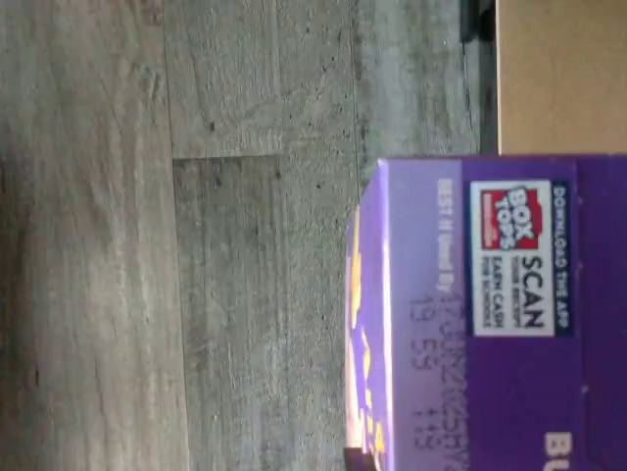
Q: What is the depth value of point (185, 393)? Roughly is fine.
A: 46 cm
Q: How far off is point (368, 141) from point (225, 88)? Roughly is fine.
A: 12 cm
Q: Depth of point (337, 198) from the viewer? Roughly is fine.
A: 46 cm
Q: Estimate the camera's range to point (225, 88). Roughly is fine.
A: 45 cm
